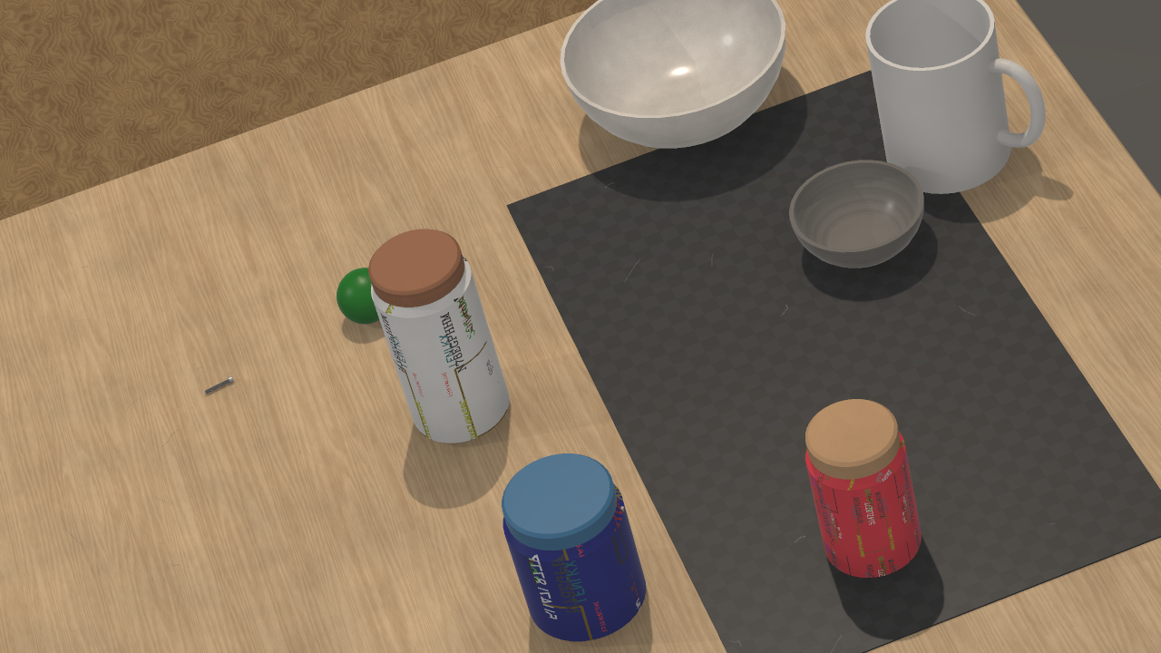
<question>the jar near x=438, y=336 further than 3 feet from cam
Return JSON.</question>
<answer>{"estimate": true}</answer>
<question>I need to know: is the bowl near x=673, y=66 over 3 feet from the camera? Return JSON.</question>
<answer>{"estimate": true}</answer>
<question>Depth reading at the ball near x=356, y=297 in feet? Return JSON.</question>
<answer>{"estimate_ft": 7.2}</answer>
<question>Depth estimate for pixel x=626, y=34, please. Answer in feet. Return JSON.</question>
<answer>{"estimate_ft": 7.6}</answer>
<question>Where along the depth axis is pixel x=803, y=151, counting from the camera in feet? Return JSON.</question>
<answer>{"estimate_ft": 7.4}</answer>
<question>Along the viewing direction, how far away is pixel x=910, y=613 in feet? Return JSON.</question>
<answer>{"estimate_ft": 6.3}</answer>
